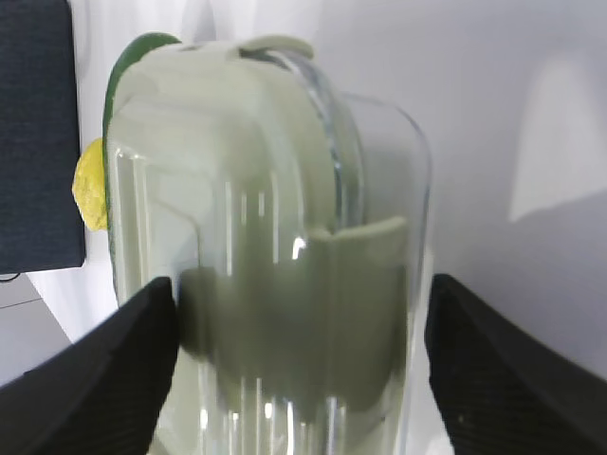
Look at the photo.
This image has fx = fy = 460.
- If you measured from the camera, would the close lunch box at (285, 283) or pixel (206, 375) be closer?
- Looks like the close lunch box at (285, 283).
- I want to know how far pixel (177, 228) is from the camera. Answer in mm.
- About 108 millimeters.
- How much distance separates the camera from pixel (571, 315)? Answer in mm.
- Maybe 102 millimeters.
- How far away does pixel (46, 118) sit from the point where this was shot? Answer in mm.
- It's roughly 381 millimeters from the lens.
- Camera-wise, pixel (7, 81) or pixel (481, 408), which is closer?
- Pixel (481, 408), I think.
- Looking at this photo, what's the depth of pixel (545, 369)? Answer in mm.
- That's 78 millimeters.
